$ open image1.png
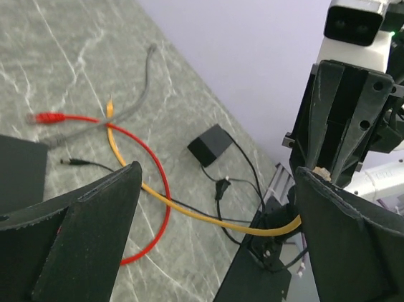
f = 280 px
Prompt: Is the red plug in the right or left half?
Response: left

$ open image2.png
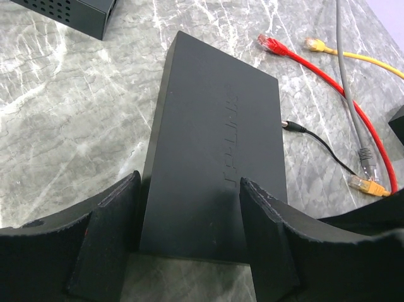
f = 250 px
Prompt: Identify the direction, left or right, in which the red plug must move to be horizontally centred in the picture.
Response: left

